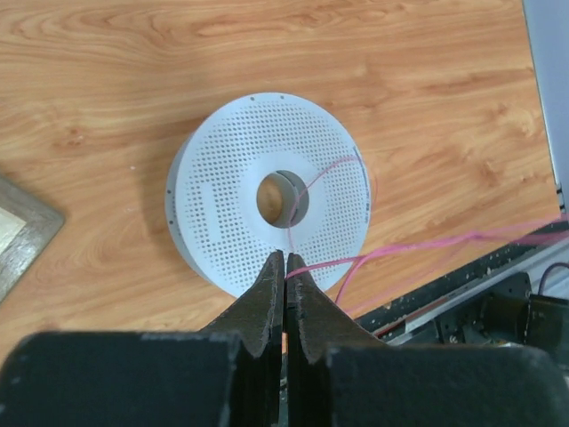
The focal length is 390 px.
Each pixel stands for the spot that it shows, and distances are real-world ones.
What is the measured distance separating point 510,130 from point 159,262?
560mm

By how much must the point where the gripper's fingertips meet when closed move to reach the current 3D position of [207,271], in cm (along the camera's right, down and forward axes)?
(-6.6, 3.1, 18.0)

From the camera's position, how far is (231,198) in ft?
1.12

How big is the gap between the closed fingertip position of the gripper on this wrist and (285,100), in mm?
247

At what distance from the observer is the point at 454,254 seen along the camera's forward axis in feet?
1.79

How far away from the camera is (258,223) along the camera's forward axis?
34.9 cm

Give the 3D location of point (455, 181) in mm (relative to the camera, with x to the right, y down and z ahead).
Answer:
(245, -45, 547)

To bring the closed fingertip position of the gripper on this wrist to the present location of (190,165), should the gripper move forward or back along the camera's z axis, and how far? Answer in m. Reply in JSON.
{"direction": "forward", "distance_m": 0.176}

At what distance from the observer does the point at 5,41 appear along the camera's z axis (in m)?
0.33

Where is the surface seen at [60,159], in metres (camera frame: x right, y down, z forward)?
(-0.199, -0.048, 0.343)

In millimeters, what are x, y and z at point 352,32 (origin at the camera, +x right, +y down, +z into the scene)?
(84, -225, 477)

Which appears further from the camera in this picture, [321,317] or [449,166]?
[449,166]

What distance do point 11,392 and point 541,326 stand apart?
55.1 centimetres

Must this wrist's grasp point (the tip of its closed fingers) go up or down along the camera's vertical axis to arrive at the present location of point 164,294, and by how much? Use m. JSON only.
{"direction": "down", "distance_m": 0.060}

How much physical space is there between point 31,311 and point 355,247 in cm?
30.2

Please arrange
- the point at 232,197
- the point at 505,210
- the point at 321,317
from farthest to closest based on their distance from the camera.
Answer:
the point at 505,210 > the point at 232,197 > the point at 321,317

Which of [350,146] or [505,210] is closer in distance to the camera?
[350,146]

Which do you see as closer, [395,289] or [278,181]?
[278,181]

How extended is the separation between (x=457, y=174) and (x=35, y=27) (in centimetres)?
52.4

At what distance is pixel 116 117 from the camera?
0.36 m

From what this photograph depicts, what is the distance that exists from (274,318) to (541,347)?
49.7 centimetres

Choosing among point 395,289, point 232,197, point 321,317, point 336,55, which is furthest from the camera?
point 395,289

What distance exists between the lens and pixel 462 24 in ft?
1.83

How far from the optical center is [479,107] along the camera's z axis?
1.874ft

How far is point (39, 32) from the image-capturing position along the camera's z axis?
337 millimetres

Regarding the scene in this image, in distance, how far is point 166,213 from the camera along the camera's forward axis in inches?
14.79

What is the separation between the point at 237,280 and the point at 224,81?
211 mm
